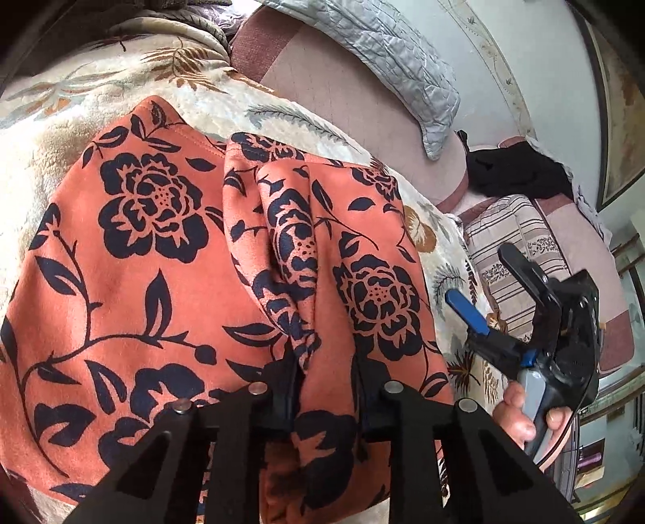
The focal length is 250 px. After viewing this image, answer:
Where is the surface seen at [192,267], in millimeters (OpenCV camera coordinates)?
(-67, -5, 117)

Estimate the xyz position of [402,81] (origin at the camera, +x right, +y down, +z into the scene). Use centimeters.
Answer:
(15.1, -36.7, 33.8)

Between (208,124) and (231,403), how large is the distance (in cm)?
24.8

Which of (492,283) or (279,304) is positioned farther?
(492,283)

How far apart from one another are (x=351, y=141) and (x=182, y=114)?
13.72 inches

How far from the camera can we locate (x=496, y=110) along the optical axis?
620 mm

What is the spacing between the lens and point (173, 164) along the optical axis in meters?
0.124

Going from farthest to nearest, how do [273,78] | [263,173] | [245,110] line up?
[273,78], [245,110], [263,173]

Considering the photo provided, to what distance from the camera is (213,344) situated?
0.107m

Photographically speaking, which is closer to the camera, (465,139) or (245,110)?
(245,110)

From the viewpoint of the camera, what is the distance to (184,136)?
13.8 centimetres

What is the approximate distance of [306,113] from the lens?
14.47 inches

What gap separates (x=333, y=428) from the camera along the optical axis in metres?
0.075

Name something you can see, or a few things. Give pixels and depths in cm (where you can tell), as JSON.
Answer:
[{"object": "blanket", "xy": [61, 121]}, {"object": "cloth", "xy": [133, 282], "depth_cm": 9.0}]

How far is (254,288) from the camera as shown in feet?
0.394

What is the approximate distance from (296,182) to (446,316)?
349mm

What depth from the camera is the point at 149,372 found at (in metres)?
0.081

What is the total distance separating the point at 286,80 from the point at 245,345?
1.555 ft
